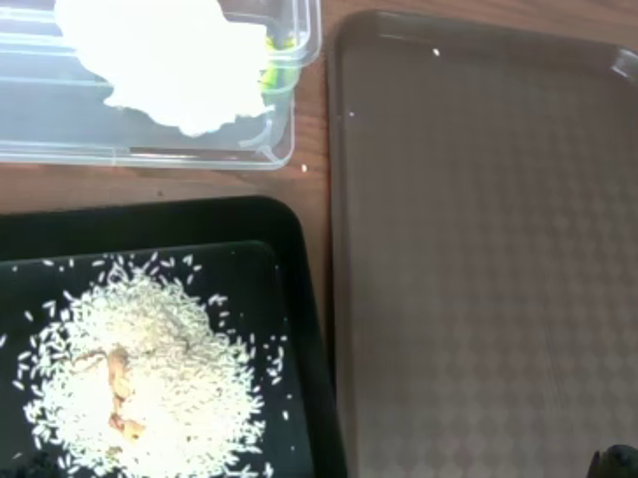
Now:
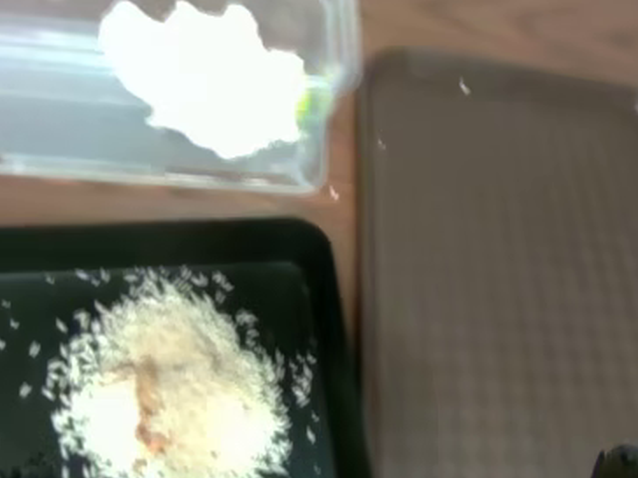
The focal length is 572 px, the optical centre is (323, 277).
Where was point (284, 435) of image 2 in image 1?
[259, 415]
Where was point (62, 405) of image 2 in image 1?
[33, 395]
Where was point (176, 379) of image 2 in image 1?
[147, 364]
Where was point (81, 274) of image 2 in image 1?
[47, 261]
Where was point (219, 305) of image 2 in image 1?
[190, 288]
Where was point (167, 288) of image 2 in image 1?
[136, 272]
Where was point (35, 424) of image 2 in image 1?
[8, 416]
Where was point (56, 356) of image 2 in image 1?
[25, 346]
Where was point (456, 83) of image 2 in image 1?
[428, 47]
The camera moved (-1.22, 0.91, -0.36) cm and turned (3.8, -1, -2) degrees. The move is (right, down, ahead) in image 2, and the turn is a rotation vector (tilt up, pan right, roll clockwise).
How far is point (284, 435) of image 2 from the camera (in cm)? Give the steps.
Match in image 1: (259, 415)
Lens distortion: small
With the camera's turn undone = (259, 415) rotated by (-3.8, 1, 2) degrees = (262, 453)
Shift in x = 262 - 284 = -22 px
Pixels from centre = 262 - 323 = -61 px
Depth = (focal length * move right - pixels from centre * move ahead) / shift = (572 * (-1.22) - (-61) * (-0.36)) / (-22) = (-697.84 - 21.96) / (-22) = -719.8 / (-22) = 32.7 cm
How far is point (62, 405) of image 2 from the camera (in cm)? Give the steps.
Match in image 1: (33, 395)
Lens distortion: small
With the camera's turn undone = (33, 395) rotated by (-3.8, 1, 2) degrees = (36, 424)
Shift in x = 36 - 62 = -26 px
Pixels from centre = 36 - 323 = -287 px
Depth = (focal length * move right - pixels from centre * move ahead) / shift = (572 * (-1.22) - (-287) * (-0.36)) / (-26) = (-697.84 - 103.32) / (-26) = -801.16 / (-26) = 30.8 cm
